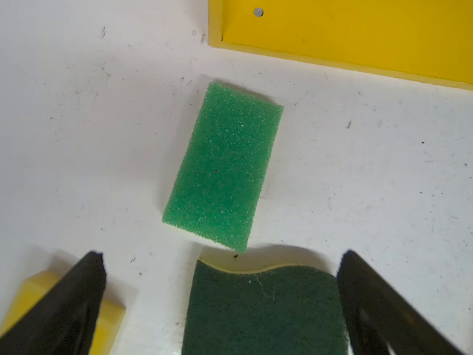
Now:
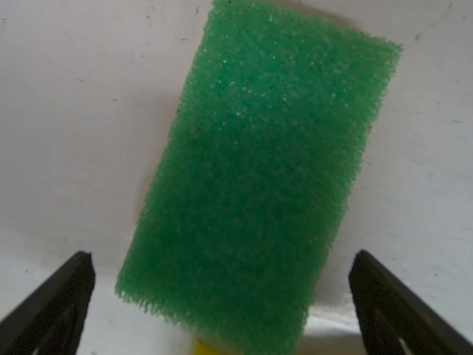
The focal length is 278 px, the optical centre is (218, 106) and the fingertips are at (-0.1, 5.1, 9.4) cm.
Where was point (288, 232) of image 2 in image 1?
[242, 186]
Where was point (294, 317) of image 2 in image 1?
[246, 224]
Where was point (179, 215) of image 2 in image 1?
[194, 180]
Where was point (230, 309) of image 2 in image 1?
[217, 223]
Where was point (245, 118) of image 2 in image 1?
[222, 136]
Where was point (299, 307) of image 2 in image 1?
[248, 219]
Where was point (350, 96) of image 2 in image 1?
[265, 126]
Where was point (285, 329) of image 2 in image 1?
[242, 231]
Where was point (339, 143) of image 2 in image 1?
[262, 146]
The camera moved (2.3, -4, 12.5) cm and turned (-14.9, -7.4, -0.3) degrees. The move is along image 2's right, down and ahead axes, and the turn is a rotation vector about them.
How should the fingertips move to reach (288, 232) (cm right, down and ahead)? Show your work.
Same point in image 1: (242, 186)
Lens distortion: small
With the camera's turn undone = (242, 186) rotated by (14.9, 7.4, 0.3) degrees = (277, 113)
Disparity in y = 113 - 232 = -119 px
Pixels from centre = 113 - 106 = 7 px
Depth = (focal length * move down - pixels from centre * move ahead) / disparity = (278 * (-4) - 7 * 12.5) / (-119) = (-1112 - 87.5) / (-119) = -1199.5 / (-119) = 10.1 cm
Right of the camera: about 2.5 cm
Down from the camera: about 4.3 cm
From the fingertips = (right, down, depth) - fingertips = (2.5, 4.3, 10.1) - (-0.1, 5.1, 9.4) = (2.6, -0.8, 0.7) cm
If I closed now, would that point be between the fingertips? maybe
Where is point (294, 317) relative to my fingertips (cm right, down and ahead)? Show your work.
Same point in image 1: (246, 224)
Lens distortion: small
With the camera's turn undone = (246, 224) rotated by (14.9, 7.4, 0.3) degrees = (279, 147)
Disparity in y = 147 - 317 = -170 px
Pixels from centre = 147 - 106 = 41 px
Depth = (focal length * move down - pixels from centre * move ahead) / disparity = (278 * (-4) - 41 * 12.5) / (-170) = (-1112 - 512.5) / (-170) = -1624.5 / (-170) = 9.6 cm
Right of the camera: about 2.6 cm
Down from the camera: about 6.8 cm
From the fingertips = (right, down, depth) - fingertips = (2.6, 6.8, 9.6) - (-0.1, 5.1, 9.4) = (2.7, 1.7, 0.2) cm
If I closed now, would that point be between the fingertips? maybe
